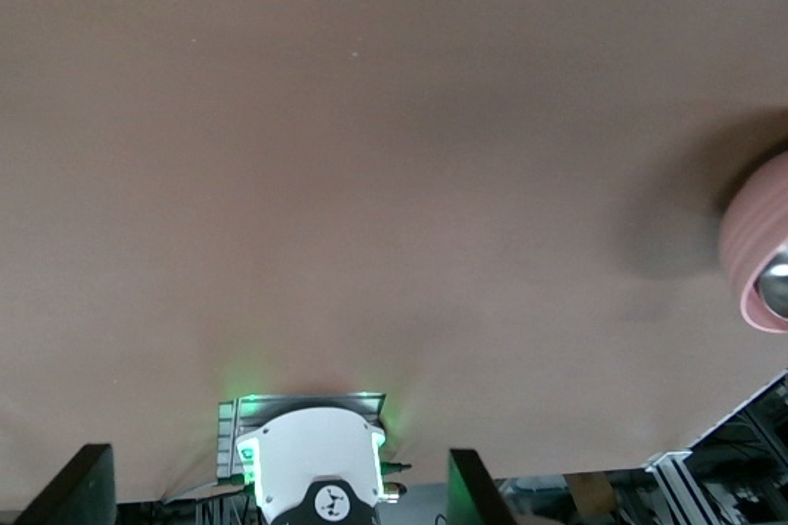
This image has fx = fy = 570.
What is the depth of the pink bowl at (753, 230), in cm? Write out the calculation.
Physical size ~ 13.1 cm
Edges: (753, 173), (753, 326)
Size in the image = 326 - 173 = 153 px
Distance = focal length * physical size / size in the image = 570 * 13.1 / 153 = 48.8 cm
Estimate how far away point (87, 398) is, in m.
0.598
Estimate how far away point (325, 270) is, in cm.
50.9
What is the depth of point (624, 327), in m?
0.642
